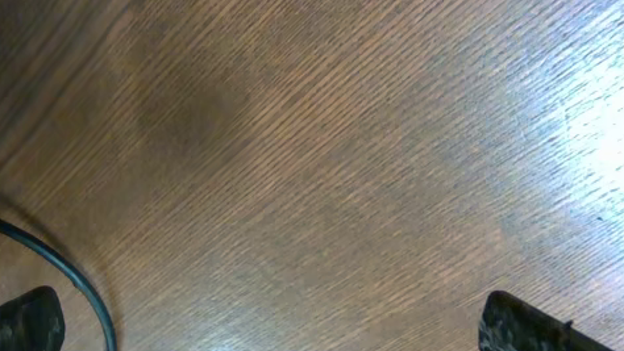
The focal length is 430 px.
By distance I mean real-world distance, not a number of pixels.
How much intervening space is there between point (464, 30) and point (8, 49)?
197 millimetres

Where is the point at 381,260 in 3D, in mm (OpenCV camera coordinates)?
(32, 40, 206)

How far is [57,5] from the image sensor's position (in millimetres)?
172

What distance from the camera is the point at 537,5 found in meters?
0.16

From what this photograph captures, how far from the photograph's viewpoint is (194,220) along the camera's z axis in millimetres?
204

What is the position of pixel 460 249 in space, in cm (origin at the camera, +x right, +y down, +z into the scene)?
(6.6, 3.3, 20.1)

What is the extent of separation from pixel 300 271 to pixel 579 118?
0.14m

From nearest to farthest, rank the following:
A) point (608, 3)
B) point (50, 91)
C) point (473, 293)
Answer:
point (608, 3), point (50, 91), point (473, 293)

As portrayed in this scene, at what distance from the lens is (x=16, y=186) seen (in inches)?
8.04

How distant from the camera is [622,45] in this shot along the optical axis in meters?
0.17

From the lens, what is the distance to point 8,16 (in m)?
0.17

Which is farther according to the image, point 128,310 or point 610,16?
point 128,310

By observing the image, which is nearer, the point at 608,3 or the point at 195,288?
the point at 608,3

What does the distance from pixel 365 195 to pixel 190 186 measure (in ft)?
0.27

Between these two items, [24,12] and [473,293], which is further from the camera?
[473,293]

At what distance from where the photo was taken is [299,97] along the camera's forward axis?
0.18 metres

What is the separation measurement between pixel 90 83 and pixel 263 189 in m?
0.09

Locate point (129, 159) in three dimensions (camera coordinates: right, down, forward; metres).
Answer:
(-0.087, -0.007, 0.195)

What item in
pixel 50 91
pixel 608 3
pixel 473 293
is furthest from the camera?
pixel 473 293

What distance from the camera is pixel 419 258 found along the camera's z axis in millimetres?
204

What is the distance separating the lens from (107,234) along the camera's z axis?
21.1 cm

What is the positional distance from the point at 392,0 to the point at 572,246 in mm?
131

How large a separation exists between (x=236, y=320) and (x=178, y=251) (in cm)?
4.8
